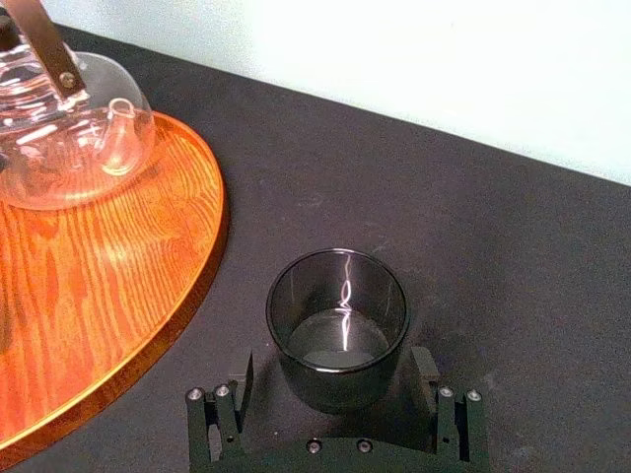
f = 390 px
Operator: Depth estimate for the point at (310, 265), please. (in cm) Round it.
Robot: The camera is 21 centimetres from the point at (310, 265).
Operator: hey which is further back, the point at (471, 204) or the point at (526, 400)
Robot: Looks like the point at (471, 204).
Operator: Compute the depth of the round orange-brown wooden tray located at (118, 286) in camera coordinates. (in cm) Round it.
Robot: It's about 26 centimetres away.
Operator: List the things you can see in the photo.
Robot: A dark see-through cup, a clear glass teapot, a round wooden tray and black gripper fingers are in view.
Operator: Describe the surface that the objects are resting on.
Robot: It is a dark, flat surface next to a pale wall.
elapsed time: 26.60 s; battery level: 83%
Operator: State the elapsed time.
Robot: 26.60 s
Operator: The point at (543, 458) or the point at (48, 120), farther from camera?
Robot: The point at (48, 120) is the farther one.
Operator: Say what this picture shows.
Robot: A dark glass-like cup sits between the fingers of a black gripper, with a clear teapot on a round wooden tray to the left.
